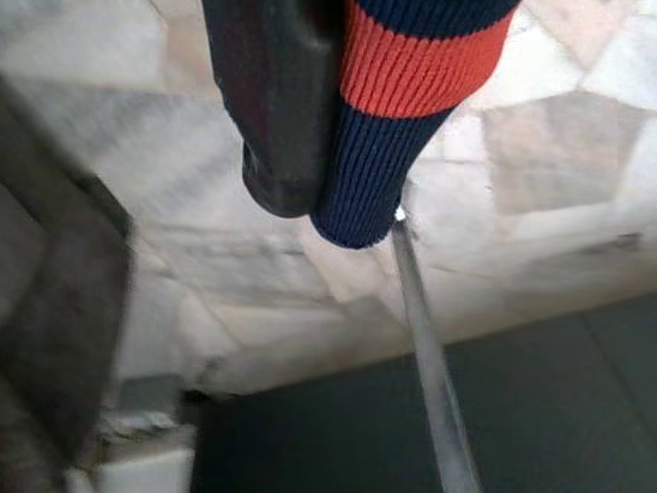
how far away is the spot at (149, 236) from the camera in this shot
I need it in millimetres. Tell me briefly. Somewhere near 953 millimeters.
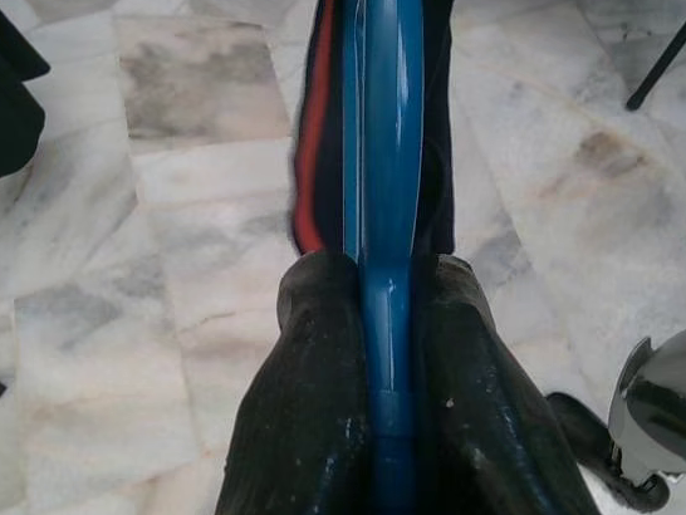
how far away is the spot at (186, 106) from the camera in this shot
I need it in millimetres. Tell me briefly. Somewhere near 976 millimeters.
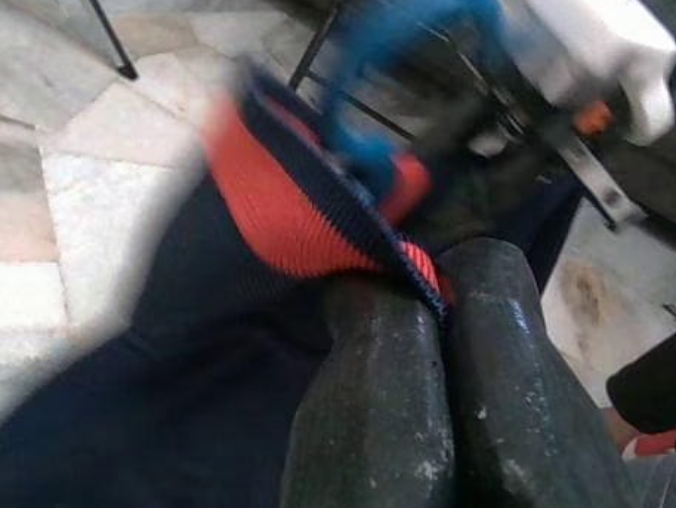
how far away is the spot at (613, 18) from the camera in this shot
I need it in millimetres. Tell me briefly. Somewhere near 155 millimeters.
